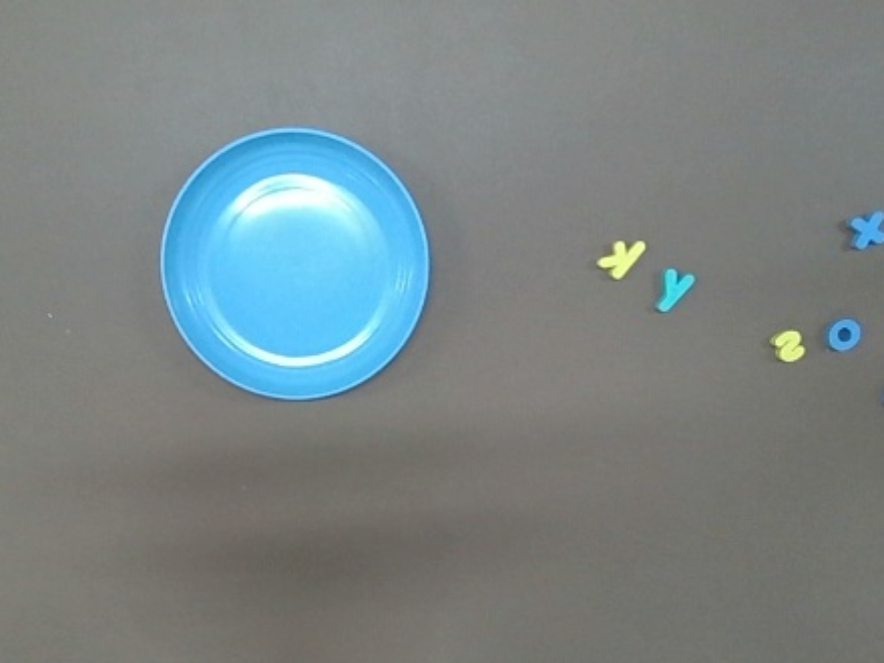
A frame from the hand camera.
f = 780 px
Operator: I'm curious how wide the blue plate @ (296, 246) is. In cm, please. Format: JSON
Robot: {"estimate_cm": 19.7}
